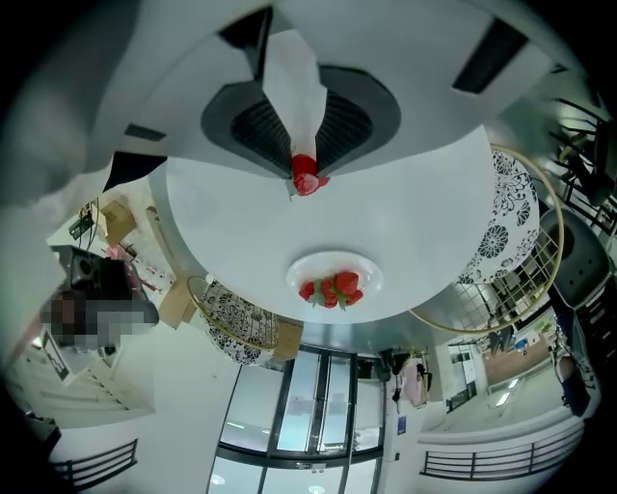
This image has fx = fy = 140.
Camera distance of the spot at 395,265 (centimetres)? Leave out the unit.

19.2

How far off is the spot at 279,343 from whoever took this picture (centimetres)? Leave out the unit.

191.8

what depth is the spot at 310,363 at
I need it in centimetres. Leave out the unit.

277.3

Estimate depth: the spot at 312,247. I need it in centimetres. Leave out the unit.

19.1

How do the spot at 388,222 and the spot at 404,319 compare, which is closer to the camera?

spot at 388,222

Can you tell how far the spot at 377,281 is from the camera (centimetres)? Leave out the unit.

21.3

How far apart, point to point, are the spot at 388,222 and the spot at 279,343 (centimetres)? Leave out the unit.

233.6

